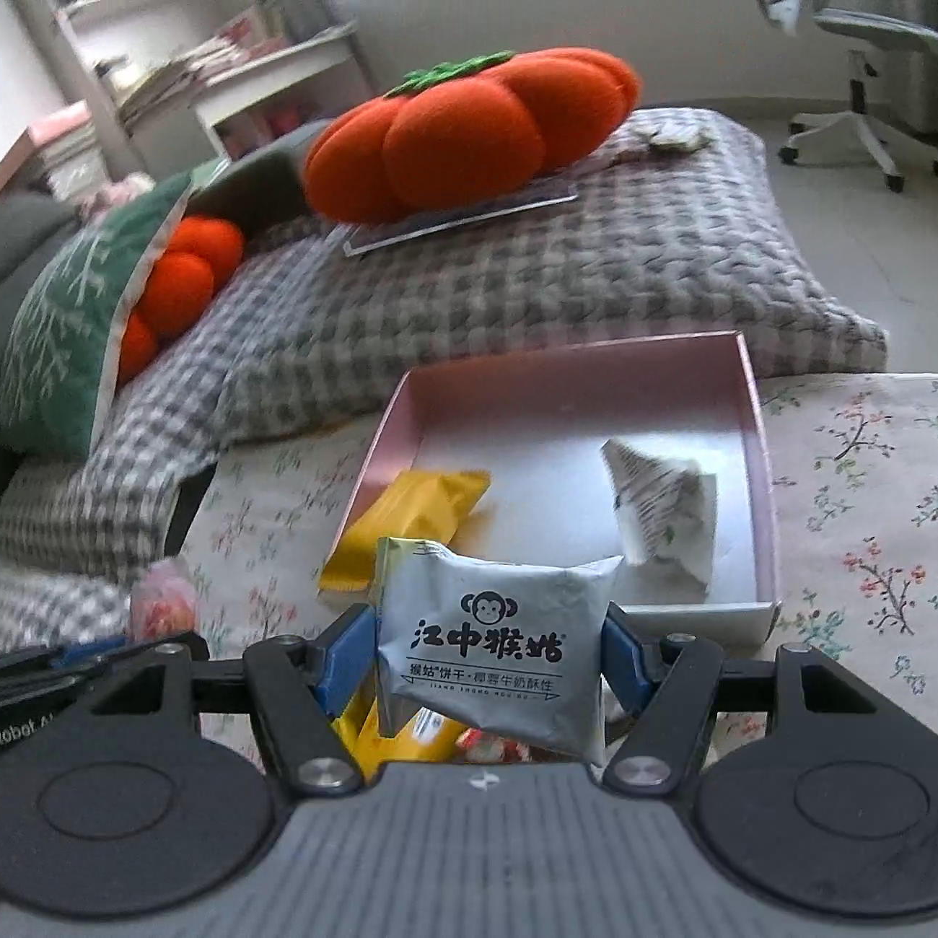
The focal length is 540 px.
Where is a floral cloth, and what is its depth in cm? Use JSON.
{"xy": [921, 490], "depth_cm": 25.2}
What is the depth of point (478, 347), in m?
0.403
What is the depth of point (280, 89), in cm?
118.4
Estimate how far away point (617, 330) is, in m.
0.363
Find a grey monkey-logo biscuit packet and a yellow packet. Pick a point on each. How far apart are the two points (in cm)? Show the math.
Grey monkey-logo biscuit packet: at (496, 646), depth ≈ 12.6 cm
Yellow packet: at (428, 506), depth ≈ 31.7 cm
Difference in the image plane ≈ 4.5 cm
Depth difference = 31.7 − 12.6 = 19.1 cm
Total distance = √(difference in the image plane² + depth difference²) = √(4.5² + 19.1²) = 19.6 cm
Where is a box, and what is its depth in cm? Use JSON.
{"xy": [532, 418], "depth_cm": 39.3}
